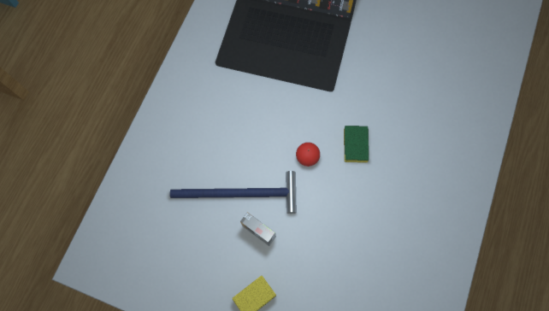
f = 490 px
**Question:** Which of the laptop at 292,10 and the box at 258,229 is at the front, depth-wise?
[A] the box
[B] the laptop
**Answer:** [A] the box

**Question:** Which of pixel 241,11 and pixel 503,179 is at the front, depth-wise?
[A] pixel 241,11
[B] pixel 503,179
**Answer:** [A] pixel 241,11

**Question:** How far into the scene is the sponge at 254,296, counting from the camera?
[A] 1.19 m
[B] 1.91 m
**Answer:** [A] 1.19 m

